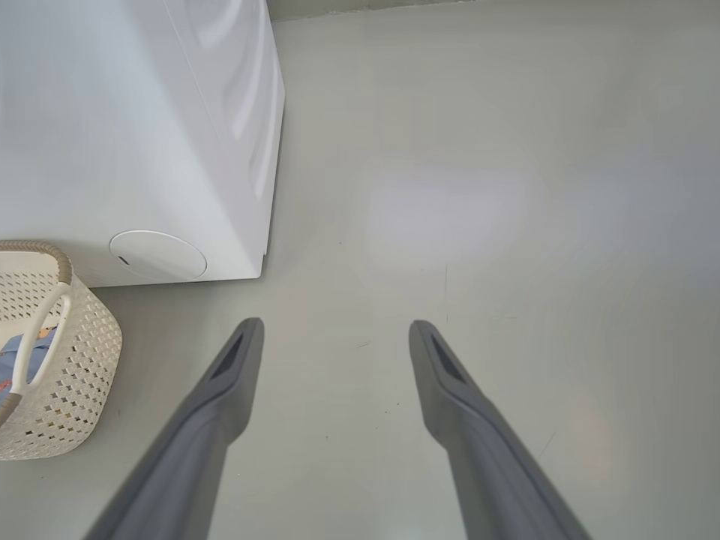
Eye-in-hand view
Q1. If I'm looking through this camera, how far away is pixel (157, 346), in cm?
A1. About 42.2 cm

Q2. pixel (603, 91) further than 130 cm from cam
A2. No

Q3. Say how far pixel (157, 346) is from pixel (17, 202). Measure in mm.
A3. About 208 mm

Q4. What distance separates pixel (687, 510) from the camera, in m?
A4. About 0.322 m

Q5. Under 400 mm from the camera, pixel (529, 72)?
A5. No

